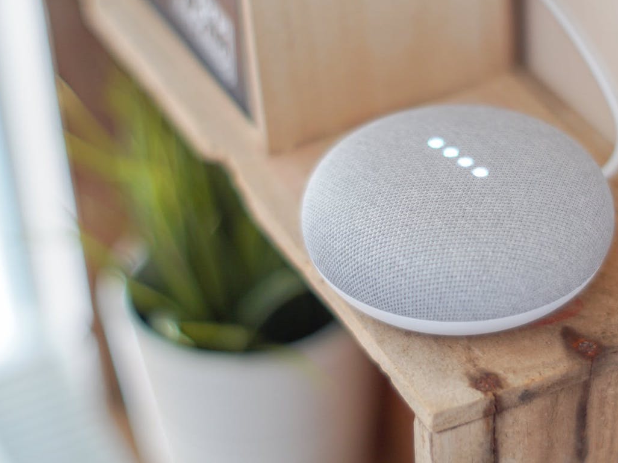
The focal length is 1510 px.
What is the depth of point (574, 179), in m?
0.47
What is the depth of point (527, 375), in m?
0.45
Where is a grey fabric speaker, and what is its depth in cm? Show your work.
Pixel: (458, 218)
Edge pixels: (302, 218), (614, 218)
Apparent size = 614 - 302 = 312 px
Actual size ≈ 9.5 cm
Distance from the camera = focal length · actual size / apparent size = 1510 · 9.5 / 312 = 46.0 cm
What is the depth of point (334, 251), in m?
0.46
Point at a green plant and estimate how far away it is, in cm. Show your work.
Pixel: (188, 234)
Edge pixels: (63, 83), (273, 344)
Apparent size = √((273 - 63)² + (344 - 83)²) = 335 px
Actual size ≈ 14.7 cm
Distance from the camera = focal length · actual size / apparent size = 1510 · 14.7 / 335 = 66.3 cm
